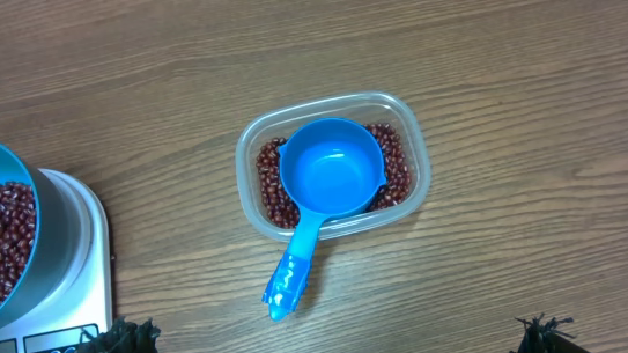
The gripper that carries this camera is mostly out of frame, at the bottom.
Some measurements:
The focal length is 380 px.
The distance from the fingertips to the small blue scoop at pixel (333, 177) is 27.6cm.
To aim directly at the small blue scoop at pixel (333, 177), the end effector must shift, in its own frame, down.
